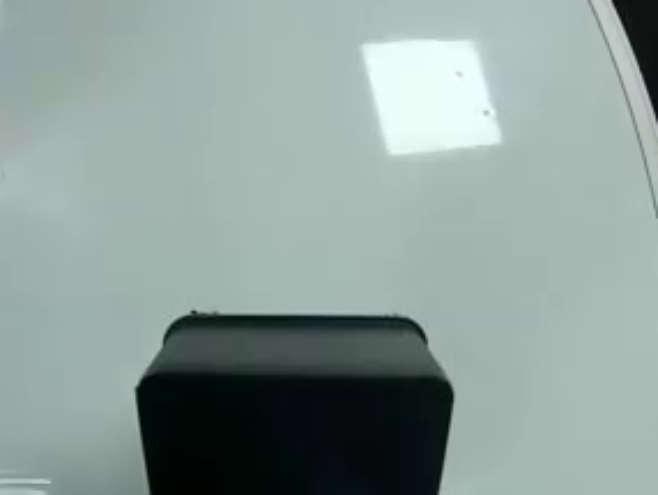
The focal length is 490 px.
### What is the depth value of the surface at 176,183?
18.4 cm

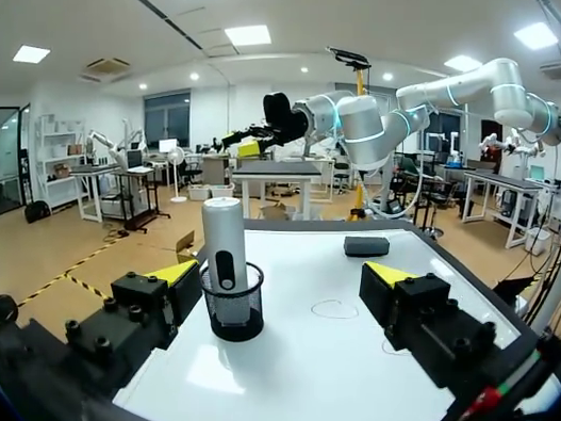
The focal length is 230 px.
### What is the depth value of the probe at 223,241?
24.7 cm

